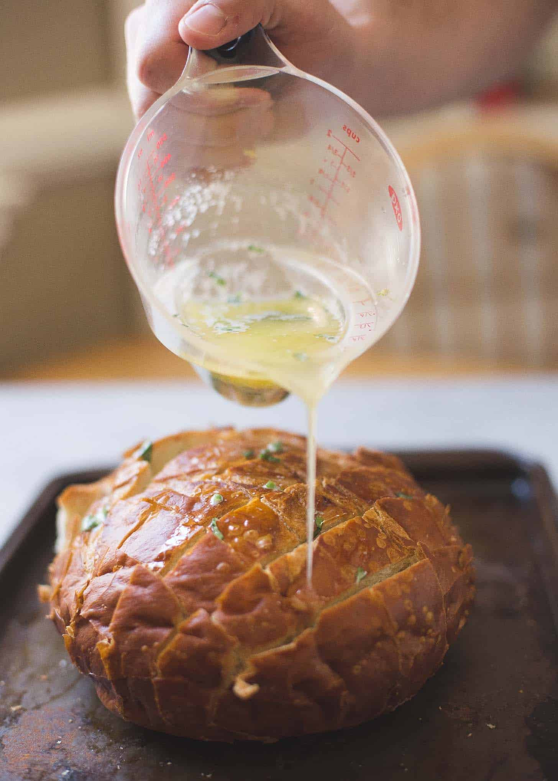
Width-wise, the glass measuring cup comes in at 11.0 cm.
